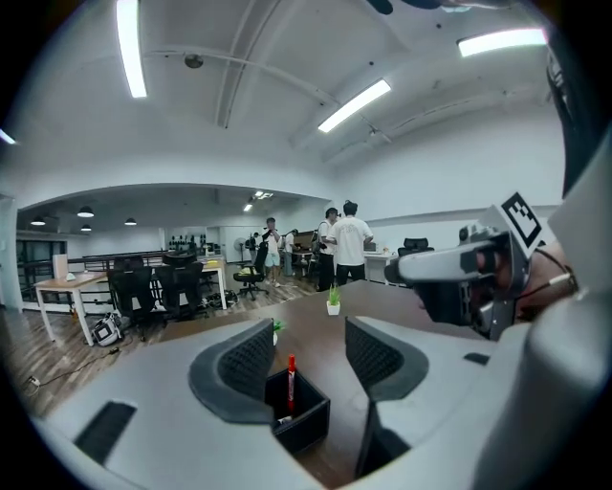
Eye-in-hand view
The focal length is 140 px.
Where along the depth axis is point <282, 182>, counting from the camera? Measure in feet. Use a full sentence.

The z-distance from the camera to point <282, 182> is 9.6 feet.

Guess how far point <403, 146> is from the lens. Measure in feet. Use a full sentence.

Point <403, 146> sits 7.1 feet from the camera.

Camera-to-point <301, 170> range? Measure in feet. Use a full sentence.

The camera's distance to point <301, 170> comes out to 10.4 feet.

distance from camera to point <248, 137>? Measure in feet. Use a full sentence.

Seen from the camera, point <248, 137> lies at a depth of 8.0 feet.

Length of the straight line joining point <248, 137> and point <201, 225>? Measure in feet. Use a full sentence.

Point <248, 137> and point <201, 225> sit about 11.3 feet from each other.

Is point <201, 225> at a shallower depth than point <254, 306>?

No

